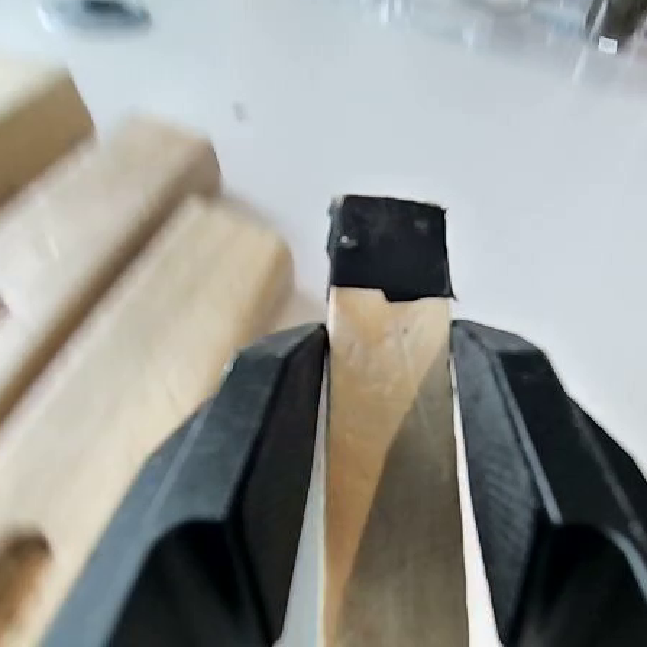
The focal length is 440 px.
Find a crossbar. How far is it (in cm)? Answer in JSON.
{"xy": [387, 248], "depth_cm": 11.5}
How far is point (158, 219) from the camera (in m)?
0.143
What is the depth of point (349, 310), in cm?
10.5
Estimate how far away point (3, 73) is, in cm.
16.7
